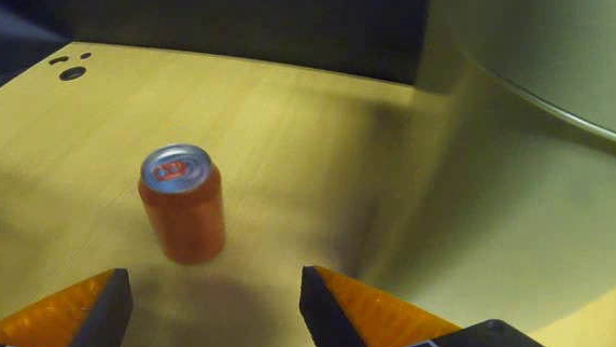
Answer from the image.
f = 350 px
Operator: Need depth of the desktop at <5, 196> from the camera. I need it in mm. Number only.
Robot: 300
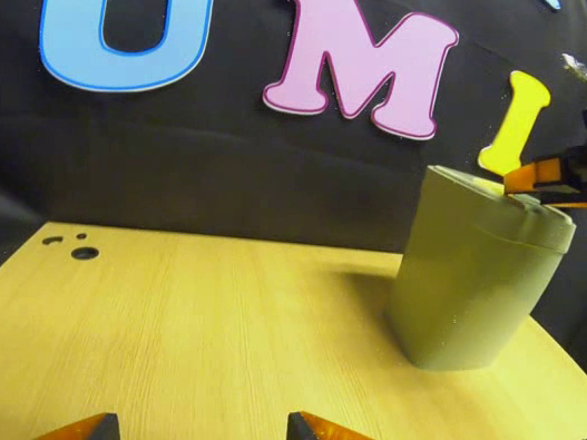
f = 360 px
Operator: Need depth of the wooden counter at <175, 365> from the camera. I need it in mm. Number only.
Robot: 375
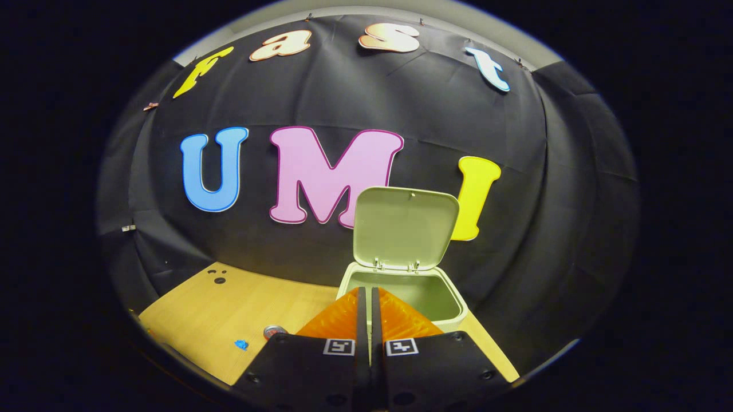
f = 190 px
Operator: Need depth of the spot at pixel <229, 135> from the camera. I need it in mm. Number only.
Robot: 370
